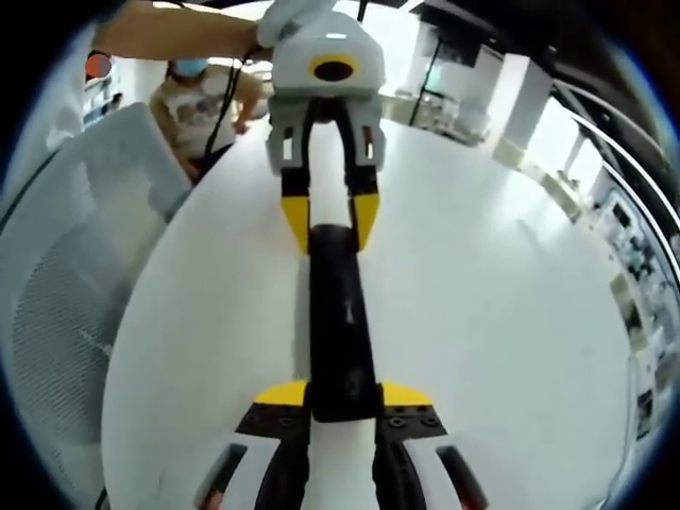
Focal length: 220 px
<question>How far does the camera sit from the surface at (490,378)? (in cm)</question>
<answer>Roughly 15.1 centimeters from the viewpoint.</answer>
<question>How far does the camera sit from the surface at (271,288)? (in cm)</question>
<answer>17.5 centimeters, roughly.</answer>
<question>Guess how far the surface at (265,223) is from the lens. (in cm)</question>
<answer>About 21.7 centimeters.</answer>
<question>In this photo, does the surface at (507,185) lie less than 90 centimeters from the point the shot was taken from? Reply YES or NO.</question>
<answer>YES</answer>
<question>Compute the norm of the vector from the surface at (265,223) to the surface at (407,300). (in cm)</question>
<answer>15.7 centimeters or so.</answer>
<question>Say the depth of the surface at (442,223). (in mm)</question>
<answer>About 268 millimeters from the camera.</answer>
